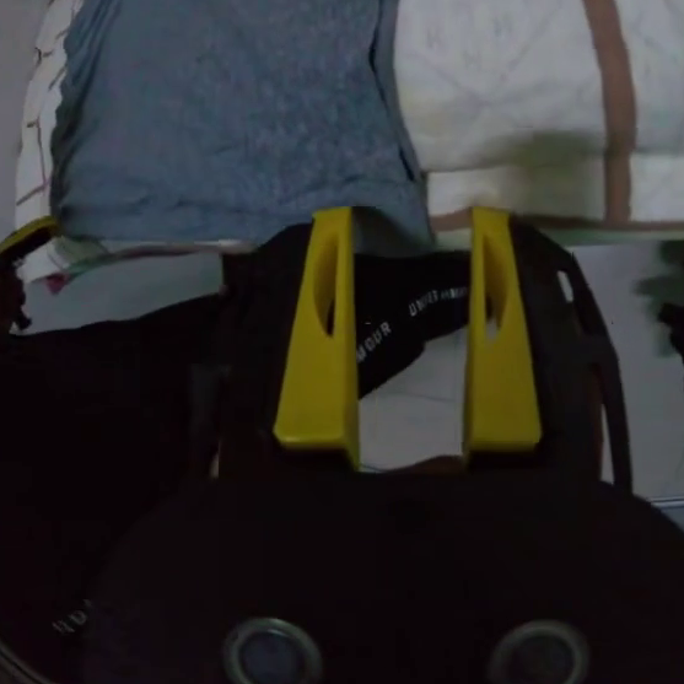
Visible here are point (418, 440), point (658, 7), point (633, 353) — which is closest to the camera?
point (658, 7)

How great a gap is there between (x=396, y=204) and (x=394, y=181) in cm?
1.4

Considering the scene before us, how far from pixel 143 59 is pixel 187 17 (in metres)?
0.080

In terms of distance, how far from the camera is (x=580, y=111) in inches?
3.97

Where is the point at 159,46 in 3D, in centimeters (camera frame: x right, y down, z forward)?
(-19.4, -26.0, 22.7)

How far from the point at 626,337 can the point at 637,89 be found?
915 millimetres

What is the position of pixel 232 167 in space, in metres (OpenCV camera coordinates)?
(-0.086, -0.123, 0.229)

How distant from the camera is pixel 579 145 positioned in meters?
0.115

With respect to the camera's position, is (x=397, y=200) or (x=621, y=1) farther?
(x=397, y=200)

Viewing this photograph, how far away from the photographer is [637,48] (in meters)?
0.068

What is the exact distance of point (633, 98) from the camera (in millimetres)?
84

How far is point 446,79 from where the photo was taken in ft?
0.402

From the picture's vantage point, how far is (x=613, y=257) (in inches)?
26.77

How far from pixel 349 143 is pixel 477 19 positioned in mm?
96

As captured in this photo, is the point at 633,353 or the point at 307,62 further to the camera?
the point at 633,353

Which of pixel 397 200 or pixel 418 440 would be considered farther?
pixel 418 440

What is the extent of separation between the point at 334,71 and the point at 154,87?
0.215m

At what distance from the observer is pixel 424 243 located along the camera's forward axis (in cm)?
19.5

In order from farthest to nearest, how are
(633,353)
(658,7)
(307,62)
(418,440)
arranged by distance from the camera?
(418,440) → (633,353) → (307,62) → (658,7)

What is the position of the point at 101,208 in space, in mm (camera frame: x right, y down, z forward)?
(-309, -143, 359)

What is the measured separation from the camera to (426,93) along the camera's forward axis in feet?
0.432

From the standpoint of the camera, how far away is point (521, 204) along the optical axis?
151mm

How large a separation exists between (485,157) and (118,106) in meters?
0.389
